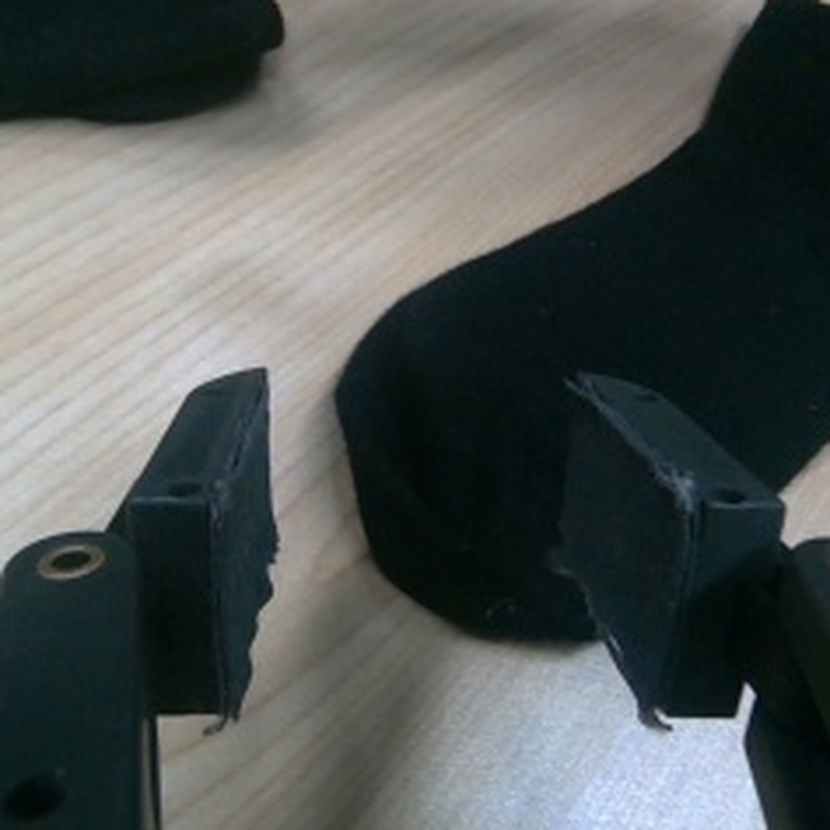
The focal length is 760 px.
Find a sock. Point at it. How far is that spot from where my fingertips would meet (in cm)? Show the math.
Where the fingertips would meet: pixel (415, 460), depth ~ 11.4 cm
Sock: pixel (765, 281), depth ~ 18.6 cm
Forward = object depth - fingertip depth = 18.6 - 11.4 = 7.2 cm
Right of the fingertips ~ 9.2 cm
Down from the fingertips ~ -3.9 cm
Distance = sqrt(forward**2 + right**2 + down**2) = sqrt(7.2**2 + 9.2**2 + (-3.9)**2) = 12.3 cm
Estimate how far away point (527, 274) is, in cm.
17.7
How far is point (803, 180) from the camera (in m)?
0.211
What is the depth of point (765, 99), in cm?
23.3
